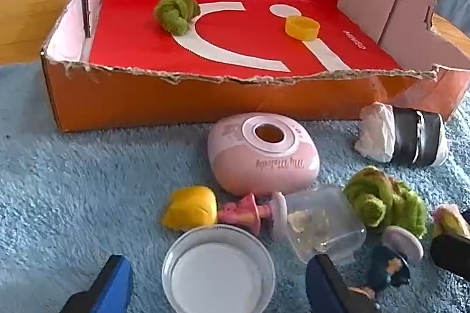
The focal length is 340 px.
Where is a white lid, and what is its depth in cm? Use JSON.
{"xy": [217, 290], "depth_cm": 11.9}
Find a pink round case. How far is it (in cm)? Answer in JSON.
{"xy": [265, 154], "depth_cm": 14.2}
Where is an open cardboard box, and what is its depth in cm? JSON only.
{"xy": [217, 106], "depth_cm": 16.1}
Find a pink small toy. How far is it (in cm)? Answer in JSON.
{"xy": [243, 213], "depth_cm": 13.3}
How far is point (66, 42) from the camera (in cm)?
16.4
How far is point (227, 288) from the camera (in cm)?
12.0
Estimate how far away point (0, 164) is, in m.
0.147
